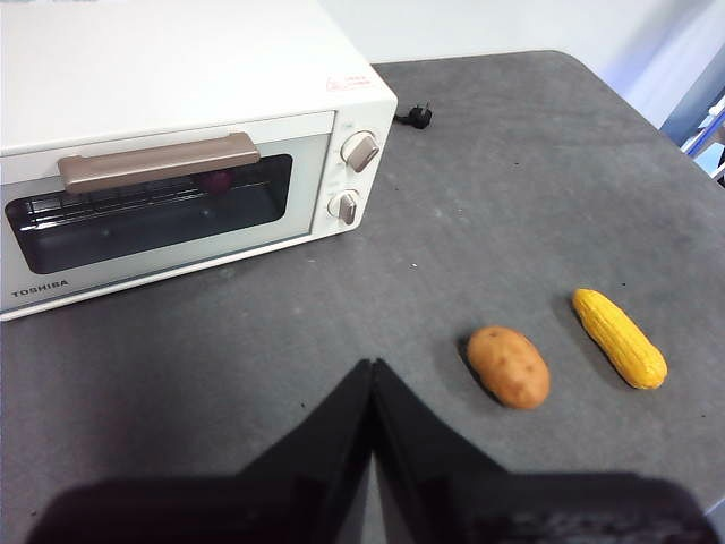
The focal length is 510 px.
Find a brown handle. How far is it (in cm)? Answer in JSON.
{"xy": [84, 175], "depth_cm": 34.4}
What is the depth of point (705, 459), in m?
0.55
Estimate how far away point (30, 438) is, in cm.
41.6
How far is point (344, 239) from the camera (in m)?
0.62
